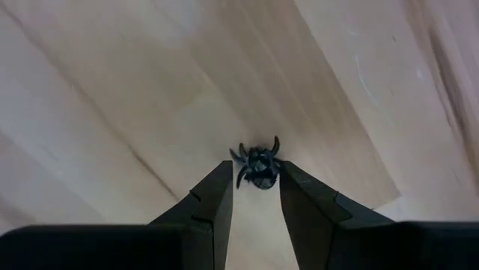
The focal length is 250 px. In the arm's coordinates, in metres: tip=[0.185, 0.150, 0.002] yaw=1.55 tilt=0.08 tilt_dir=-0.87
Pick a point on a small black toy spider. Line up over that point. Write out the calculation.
Small black toy spider: at (256, 166)
Spot straight below the gripper: (261, 168)
Offset right in the picture ≈ -0.002 m
Offset up in the picture ≈ 0.001 m
Picture right, in the arm's axes = (cos(yaw), sin(yaw)) = (cos(1.55), sin(1.55)) = (0.021, 1.000)
Picture up, in the arm's axes = (-sin(yaw), cos(yaw)) = (-1.000, 0.021)
Move = offset right · picture right + offset up · picture up = -0.002 · (0.021, 1.000) + 0.001 · (-1.000, 0.021) = (-0.001, -0.002) m
New position = tip + move = (0.185, 0.150) + (-0.001, -0.002) = (0.184, 0.148) m
Distance to move = √((-0.001)² + (-0.002)²) = 0.002 m
Lined up to begin with (within 0.02 m)? 0.002 < 0.02, so yes
